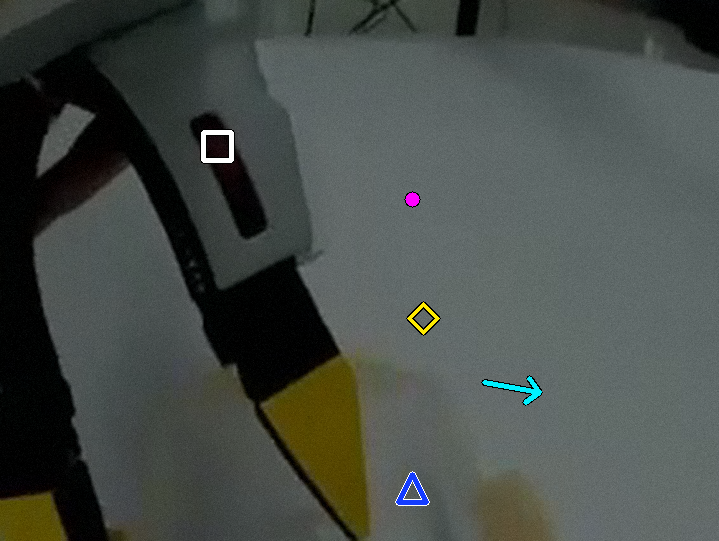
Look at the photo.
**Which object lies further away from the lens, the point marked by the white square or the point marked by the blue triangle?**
point marked by the blue triangle

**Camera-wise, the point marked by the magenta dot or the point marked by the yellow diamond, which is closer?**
point marked by the yellow diamond

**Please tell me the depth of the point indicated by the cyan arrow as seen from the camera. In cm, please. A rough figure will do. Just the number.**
27

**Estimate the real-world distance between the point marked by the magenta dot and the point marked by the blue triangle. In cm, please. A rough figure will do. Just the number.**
22

